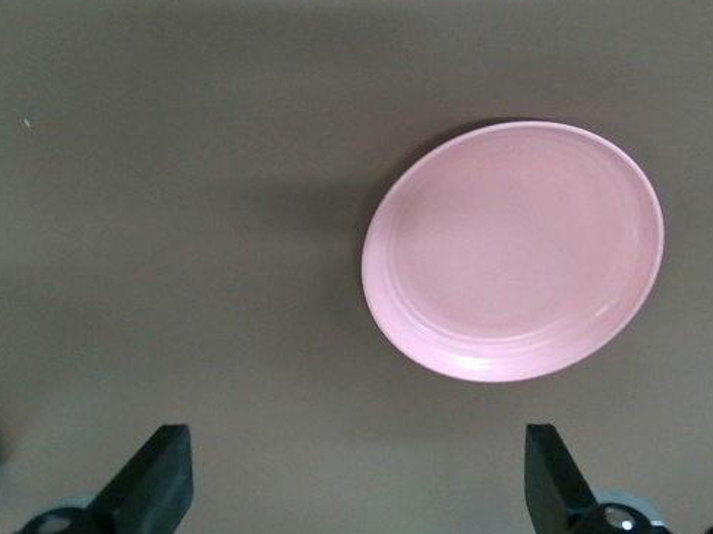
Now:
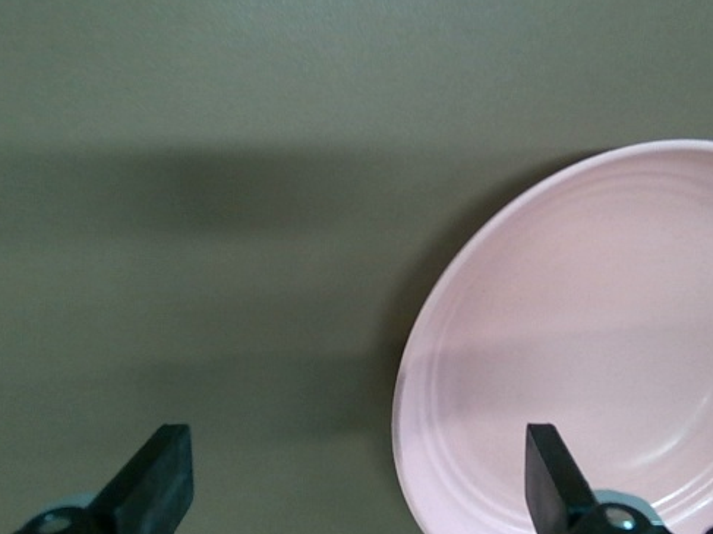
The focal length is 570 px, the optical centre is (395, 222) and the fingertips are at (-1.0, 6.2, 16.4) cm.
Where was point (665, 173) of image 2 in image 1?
[547, 139]
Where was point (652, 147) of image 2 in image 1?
[546, 124]
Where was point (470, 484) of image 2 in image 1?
[409, 303]
